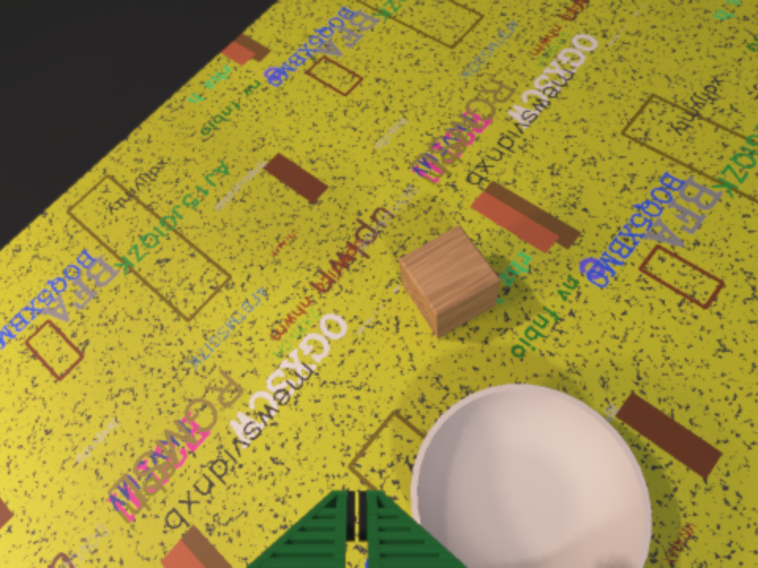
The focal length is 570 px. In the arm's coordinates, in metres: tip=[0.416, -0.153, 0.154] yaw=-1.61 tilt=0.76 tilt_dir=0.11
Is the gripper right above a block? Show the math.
Block: at (449, 281)
Going straight down, the gripper lands at: (396, 515)
Error right in the picture ≈ 0.034 m
Error up in the picture ≈ 0.112 m
Picture right, in the arm's axes = (cos(yaw), sin(yaw)) = (cos(-1.61), sin(-1.61)) = (-0.039, -0.999)
Picture up, in the arm's axes = (-sin(yaw), cos(yaw)) = (0.999, -0.039)
Move = error right × picture right + error up × picture up = 0.034 × (-0.039, -0.999) + 0.112 × (0.999, -0.039) = (0.111, -0.038) m
New position = tip + move = (0.416, -0.153) + (0.111, -0.038) = (0.527, -0.191) m
Length of the move = √(0.111² + (-0.038)²) = 0.117 m
Lined up (within 0.02 m)? 0.117 ≥ 0.02, so no
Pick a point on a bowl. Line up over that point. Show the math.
Bowl: at (531, 483)
Going straight down, the gripper lands at: (396, 515)
Error right in the picture ≈ 0.069 m
Error up in the picture ≈ 0.014 m
Picture right, in the arm's axes = (cos(yaw), sin(yaw)) = (cos(-1.61), sin(-1.61)) = (-0.039, -0.999)
Picture up, in the arm's axes = (-sin(yaw), cos(yaw)) = (0.999, -0.039)
Move = error right × picture right + error up × picture up = 0.069 × (-0.039, -0.999) + 0.014 × (0.999, -0.039) = (0.011, -0.069) m
New position = tip + move = (0.416, -0.153) + (0.011, -0.069) = (0.427, -0.222) m
Length of the move = √(0.011² + (-0.069)²) = 0.070 m
Lined up to begin with (within 0.02 m)? 0.070 ≥ 0.02, so no
